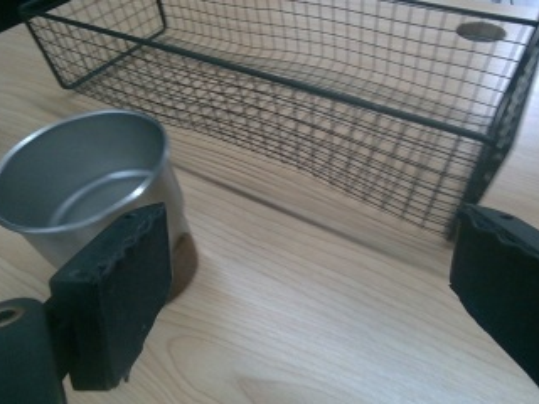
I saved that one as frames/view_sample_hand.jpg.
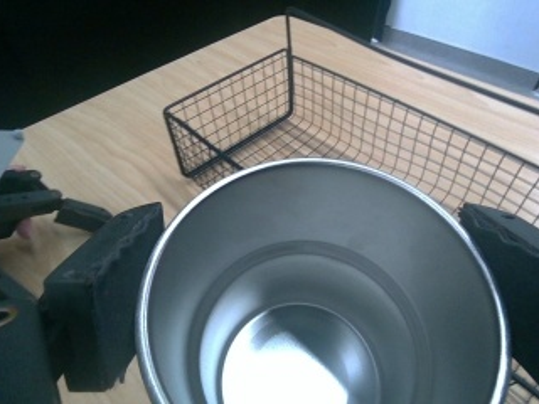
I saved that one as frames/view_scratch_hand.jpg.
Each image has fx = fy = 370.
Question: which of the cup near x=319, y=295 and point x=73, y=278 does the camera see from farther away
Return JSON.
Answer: {"answer": "cup near x=319, y=295"}

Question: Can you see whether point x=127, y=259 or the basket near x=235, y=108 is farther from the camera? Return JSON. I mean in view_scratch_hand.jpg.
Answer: {"answer": "basket near x=235, y=108"}

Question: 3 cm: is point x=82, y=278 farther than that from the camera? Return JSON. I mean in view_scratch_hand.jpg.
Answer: {"answer": true}

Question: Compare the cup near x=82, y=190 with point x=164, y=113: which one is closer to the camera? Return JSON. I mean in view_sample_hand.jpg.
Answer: {"answer": "cup near x=82, y=190"}

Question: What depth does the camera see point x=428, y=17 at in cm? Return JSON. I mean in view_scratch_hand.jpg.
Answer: {"answer_cm": 178.5}

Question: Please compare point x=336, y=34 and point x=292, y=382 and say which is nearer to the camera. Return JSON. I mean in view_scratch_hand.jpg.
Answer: {"answer": "point x=292, y=382"}

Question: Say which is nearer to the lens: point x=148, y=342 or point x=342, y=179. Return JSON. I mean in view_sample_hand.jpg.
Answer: {"answer": "point x=148, y=342"}

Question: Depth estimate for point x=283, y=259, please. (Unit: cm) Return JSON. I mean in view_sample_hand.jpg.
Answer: {"answer_cm": 21.8}

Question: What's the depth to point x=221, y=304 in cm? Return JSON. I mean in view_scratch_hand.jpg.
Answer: {"answer_cm": 9.6}

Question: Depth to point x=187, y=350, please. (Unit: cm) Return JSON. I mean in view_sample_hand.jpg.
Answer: {"answer_cm": 18.7}

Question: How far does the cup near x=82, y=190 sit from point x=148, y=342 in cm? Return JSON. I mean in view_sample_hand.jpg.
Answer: {"answer_cm": 9.2}

